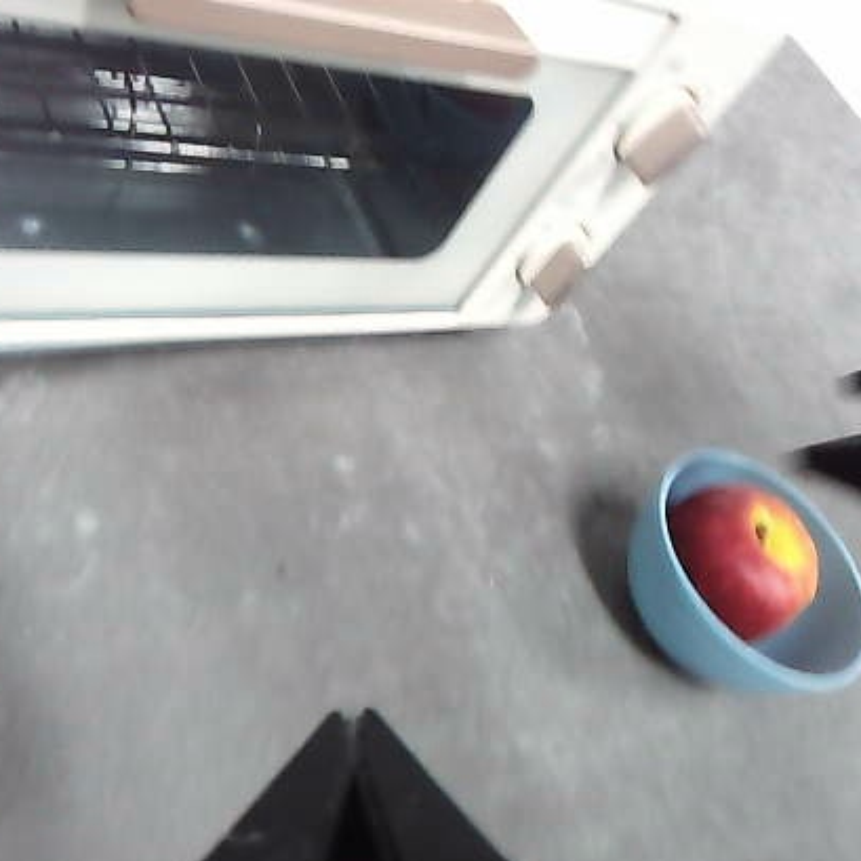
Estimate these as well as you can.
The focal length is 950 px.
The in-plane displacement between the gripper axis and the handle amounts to 3 cm right and 10 cm up.
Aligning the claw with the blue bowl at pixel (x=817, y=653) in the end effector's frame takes 22 cm right and 15 cm down.
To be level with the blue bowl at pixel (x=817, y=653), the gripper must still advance 29 cm.
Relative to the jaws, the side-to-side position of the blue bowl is 22 cm right.
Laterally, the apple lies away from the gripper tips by 17 cm right.
